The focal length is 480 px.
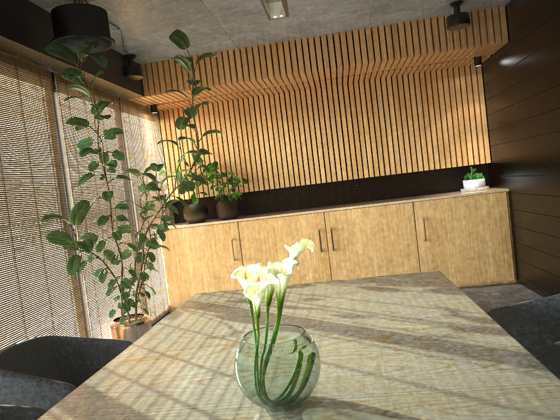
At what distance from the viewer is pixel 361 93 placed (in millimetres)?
7205

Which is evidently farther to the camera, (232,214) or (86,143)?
(232,214)

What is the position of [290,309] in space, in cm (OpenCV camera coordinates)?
(6, 59, 289)

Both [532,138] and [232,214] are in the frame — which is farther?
[232,214]

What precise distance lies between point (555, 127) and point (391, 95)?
2.67 m

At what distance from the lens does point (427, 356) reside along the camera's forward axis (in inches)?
75.1

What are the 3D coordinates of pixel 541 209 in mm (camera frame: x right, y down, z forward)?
(2946, -9, 5472)

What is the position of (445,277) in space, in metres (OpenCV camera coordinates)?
(1.11, 0.45, 3.23)

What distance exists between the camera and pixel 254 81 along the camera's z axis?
6.30 m

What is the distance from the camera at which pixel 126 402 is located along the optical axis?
1.82 meters

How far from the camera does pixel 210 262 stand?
7.02 meters

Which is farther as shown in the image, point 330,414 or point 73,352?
point 73,352

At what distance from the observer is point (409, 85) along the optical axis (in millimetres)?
7162

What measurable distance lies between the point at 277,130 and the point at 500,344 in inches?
228

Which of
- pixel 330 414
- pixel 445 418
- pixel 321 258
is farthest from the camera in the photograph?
pixel 321 258

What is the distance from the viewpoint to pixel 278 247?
689 cm

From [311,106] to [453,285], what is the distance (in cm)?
499

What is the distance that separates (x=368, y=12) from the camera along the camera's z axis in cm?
548

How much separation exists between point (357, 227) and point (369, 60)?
87.4 inches

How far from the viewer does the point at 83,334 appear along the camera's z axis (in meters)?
4.82

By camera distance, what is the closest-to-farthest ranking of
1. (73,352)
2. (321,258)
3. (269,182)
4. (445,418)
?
1. (445,418)
2. (73,352)
3. (321,258)
4. (269,182)

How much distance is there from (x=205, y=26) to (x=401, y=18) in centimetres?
237

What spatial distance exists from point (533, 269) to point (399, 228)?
1.70 meters
